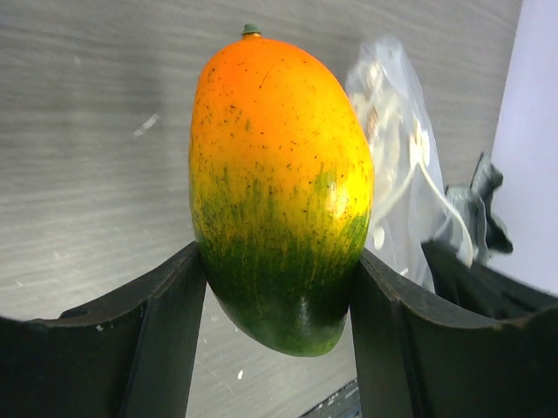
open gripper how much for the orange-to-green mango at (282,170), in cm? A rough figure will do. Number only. 6
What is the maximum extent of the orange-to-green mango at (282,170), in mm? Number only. 104
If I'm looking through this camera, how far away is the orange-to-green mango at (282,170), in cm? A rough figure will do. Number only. 9
